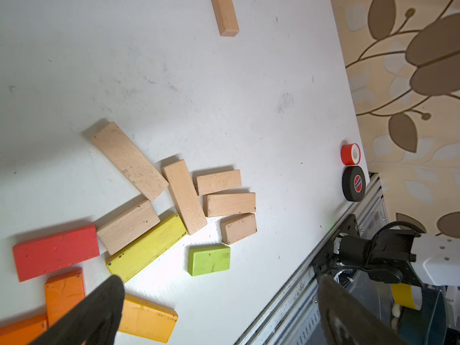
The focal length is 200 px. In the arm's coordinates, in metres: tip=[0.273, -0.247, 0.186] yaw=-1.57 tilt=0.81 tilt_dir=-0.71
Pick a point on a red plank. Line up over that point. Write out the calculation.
Red plank: pixel (54, 252)
Where the gripper would land: (143, 236)
Error right in the image: about -0.078 m
Error up in the image: about -0.005 m
Image right, in the arm's axes = (cos(yaw), sin(yaw)) = (cos(-1.57), sin(-1.57)) = (0.001, -1.000)
Image up, in the arm's axes = (-sin(yaw), cos(yaw)) = (1.000, 0.001)
Move = error right * image right + error up * image up = -0.078 * (0.001, -1.000) + (-0.005) * (1.000, 0.001) = (-0.005, 0.078) m
Target = tip + move = (0.273, -0.247) + (-0.005, 0.078) = (0.268, -0.169) m
Distance to move = sqrt((-0.005)^2 + 0.078^2) = 0.078 m
Lined up already (within 0.02 m)? 0.078 >= 0.02, so no
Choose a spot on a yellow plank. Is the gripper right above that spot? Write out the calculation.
Yellow plank: pixel (148, 246)
Where the gripper would land: (143, 236)
Error right in the image: about 0.006 m
Error up in the image: about -0.011 m
Image right, in the arm's axes = (cos(yaw), sin(yaw)) = (cos(-1.57), sin(-1.57)) = (0.001, -1.000)
Image up, in the arm's axes = (-sin(yaw), cos(yaw)) = (1.000, 0.001)
Move = error right * image right + error up * image up = 0.006 * (0.001, -1.000) + (-0.011) * (1.000, 0.001) = (-0.011, -0.006) m
Target = tip + move = (0.273, -0.247) + (-0.011, -0.006) = (0.262, -0.253) m
Distance to move = sqrt((-0.011)^2 + (-0.006)^2) = 0.013 m
Lined up (within 0.02 m)? 0.013 < 0.02, so yes
